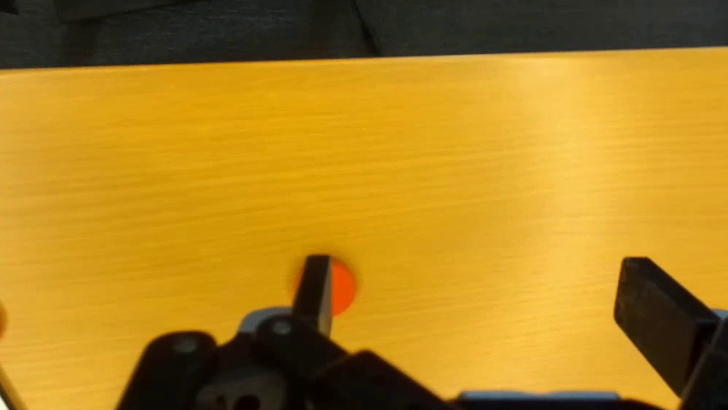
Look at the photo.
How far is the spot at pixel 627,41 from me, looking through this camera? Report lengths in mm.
1342
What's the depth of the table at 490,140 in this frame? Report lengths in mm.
320
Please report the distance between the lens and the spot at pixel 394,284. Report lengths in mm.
335
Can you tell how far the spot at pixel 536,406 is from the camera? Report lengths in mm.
94
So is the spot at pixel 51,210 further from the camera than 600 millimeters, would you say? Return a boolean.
False
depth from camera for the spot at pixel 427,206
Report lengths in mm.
325
